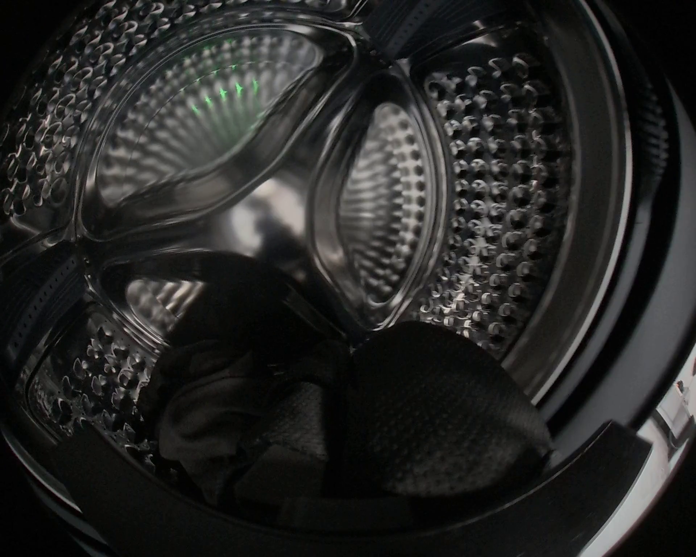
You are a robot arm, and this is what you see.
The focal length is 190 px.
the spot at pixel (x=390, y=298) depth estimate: 32 centimeters
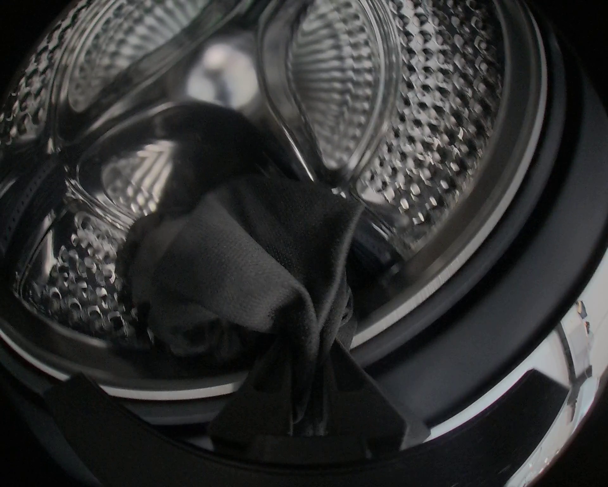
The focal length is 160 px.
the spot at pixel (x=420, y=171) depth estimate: 19 centimeters
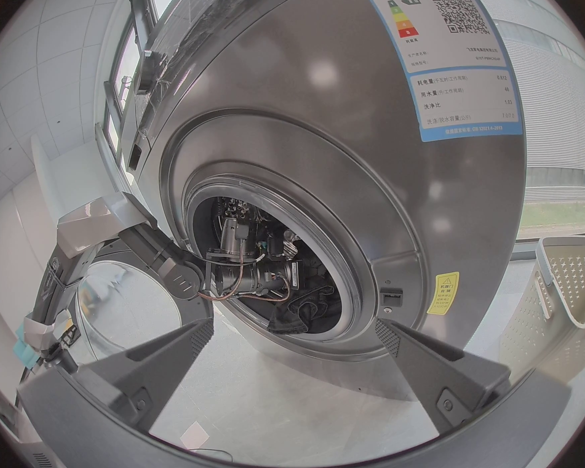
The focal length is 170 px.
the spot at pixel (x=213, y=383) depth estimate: 51 centimeters
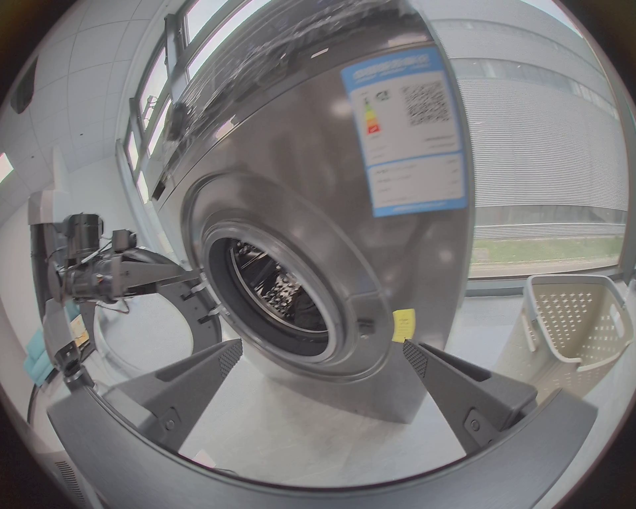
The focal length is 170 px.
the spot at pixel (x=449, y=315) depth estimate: 13 centimeters
